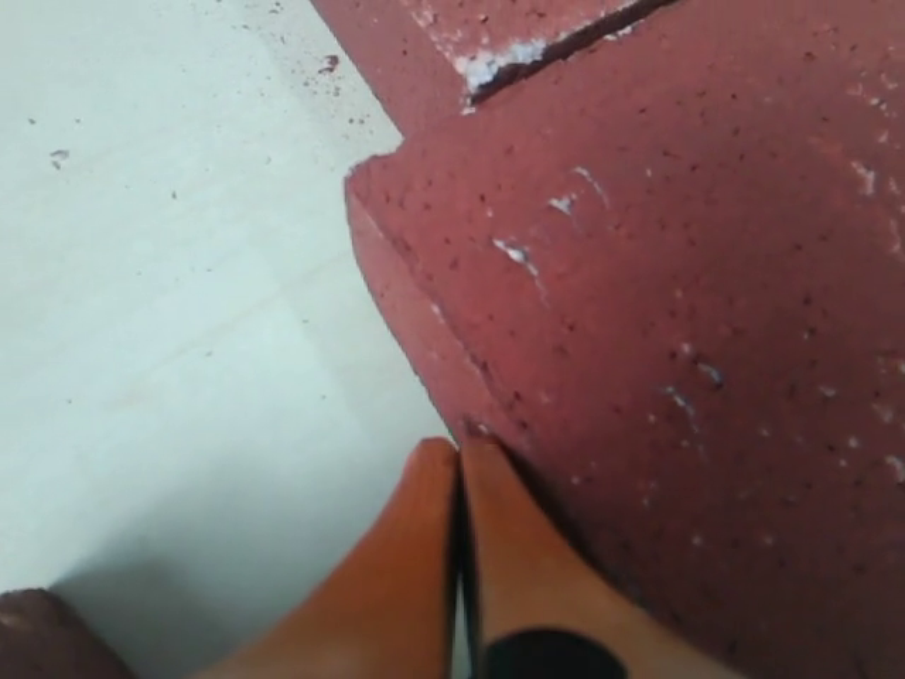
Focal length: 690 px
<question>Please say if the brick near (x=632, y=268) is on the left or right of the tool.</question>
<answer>Right</answer>
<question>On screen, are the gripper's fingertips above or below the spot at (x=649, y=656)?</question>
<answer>Above</answer>
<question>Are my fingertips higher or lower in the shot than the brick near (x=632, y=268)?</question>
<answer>Lower</answer>
